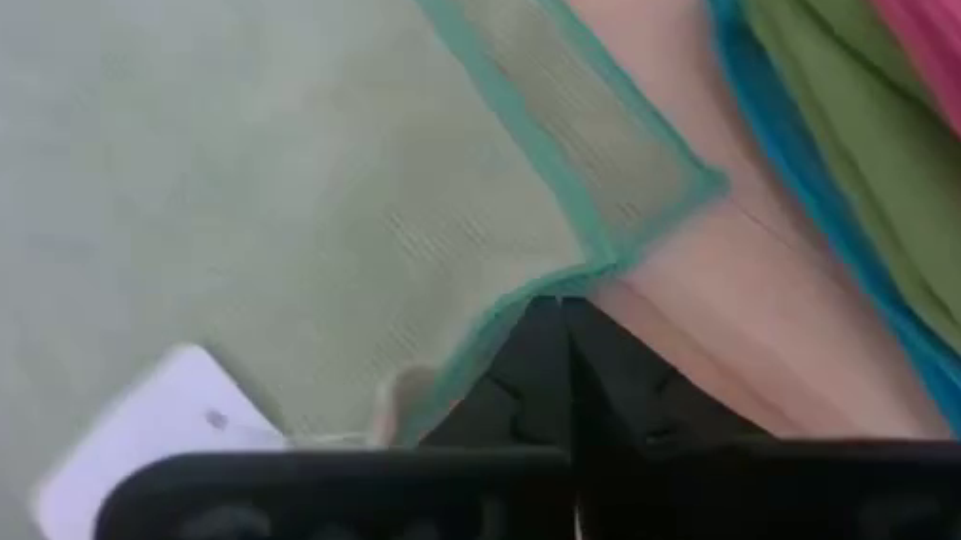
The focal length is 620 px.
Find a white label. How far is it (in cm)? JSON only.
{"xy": [156, 440], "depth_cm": 14.0}
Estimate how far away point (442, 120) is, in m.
0.150
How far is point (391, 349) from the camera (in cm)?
14.1
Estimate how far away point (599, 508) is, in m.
0.077
